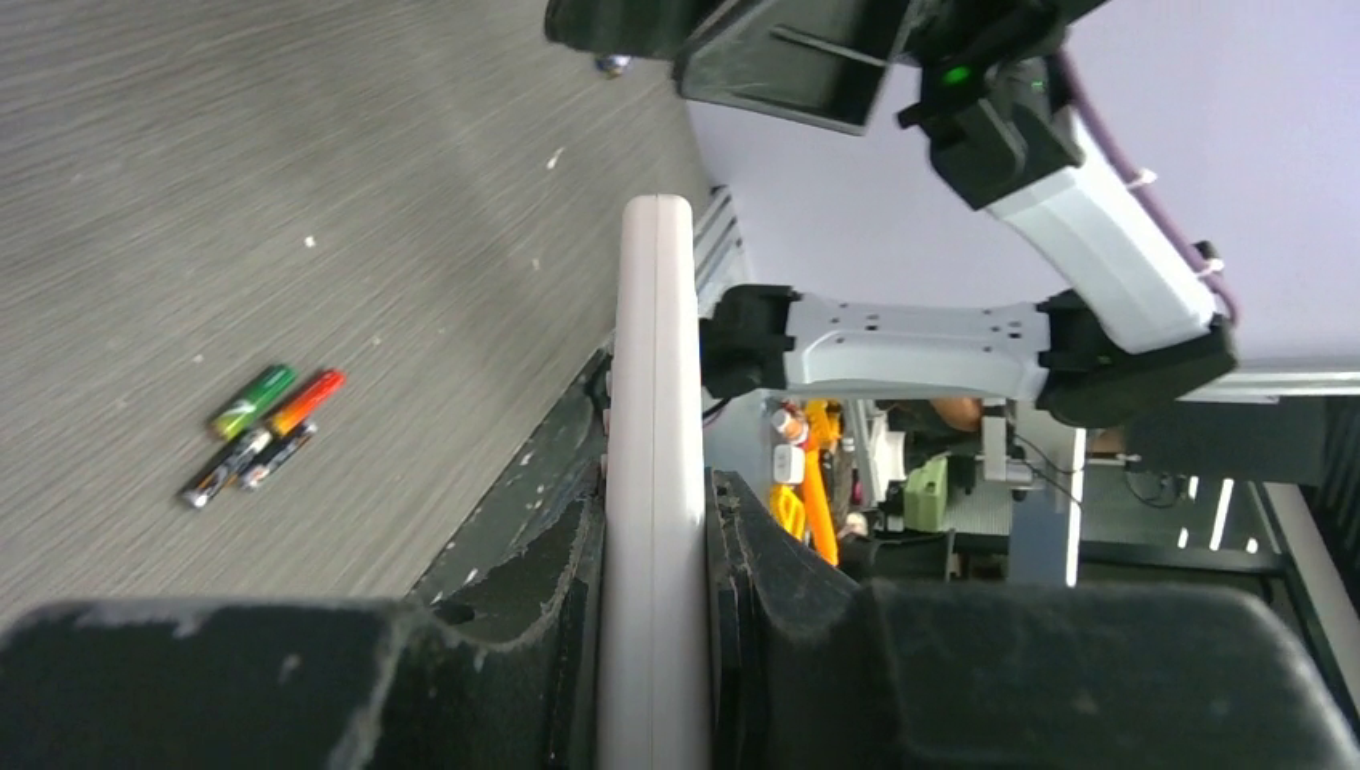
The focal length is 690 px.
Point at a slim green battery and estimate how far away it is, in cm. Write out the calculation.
Pixel: (267, 389)
Edges: (217, 436), (288, 368)
Size in the image = sqrt((288 - 217)**2 + (436 - 368)**2) = 98 px
Physical size ~ 4.2 cm
Depth = focal length * physical size / size in the image = 690 * 4.2 / 98 = 29.6 cm
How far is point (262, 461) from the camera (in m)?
0.31
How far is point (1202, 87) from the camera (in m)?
0.64
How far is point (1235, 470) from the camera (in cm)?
91.1
